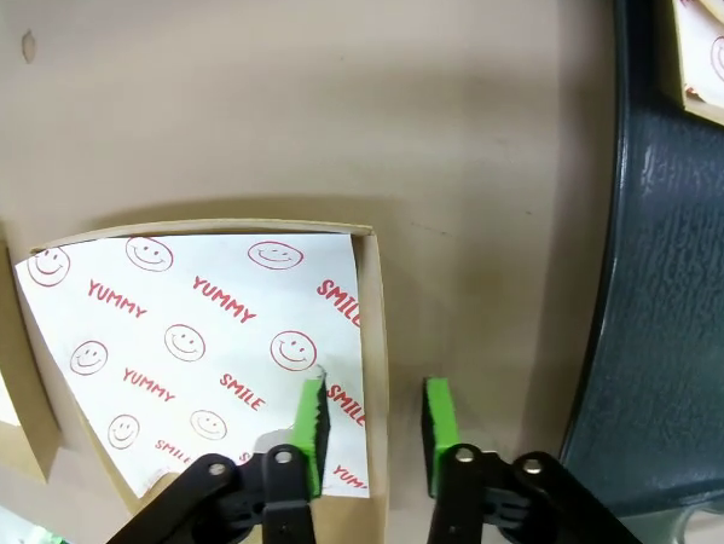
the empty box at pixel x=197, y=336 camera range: 0.16 m
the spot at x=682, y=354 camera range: 0.14 m
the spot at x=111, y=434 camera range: 0.17 m
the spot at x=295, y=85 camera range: 0.13 m
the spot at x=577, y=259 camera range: 0.14 m
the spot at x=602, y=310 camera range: 0.12 m
